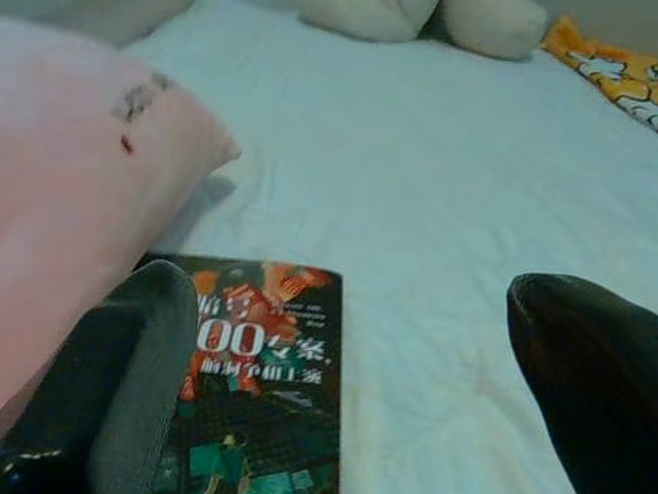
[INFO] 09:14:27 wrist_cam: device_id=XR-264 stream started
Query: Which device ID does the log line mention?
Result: The log line gives the device ID as XR-264.
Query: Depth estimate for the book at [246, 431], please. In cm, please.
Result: 26.9 cm
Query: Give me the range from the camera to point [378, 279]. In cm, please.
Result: 41.3 cm
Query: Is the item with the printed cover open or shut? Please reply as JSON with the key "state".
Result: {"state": "shut"}
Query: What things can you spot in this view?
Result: I can see a book, a soft pink cushion-like item, a pale sheet, a patterned orange-yellow cloth, some pale rounded soft shapes at the back and two dark gripper fingers.
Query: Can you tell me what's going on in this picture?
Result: A gripper with two dark fingers is held over a pale sheet, with a book lying near the left finger beside a soft pink item.
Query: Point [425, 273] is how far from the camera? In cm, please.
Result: 43.4 cm
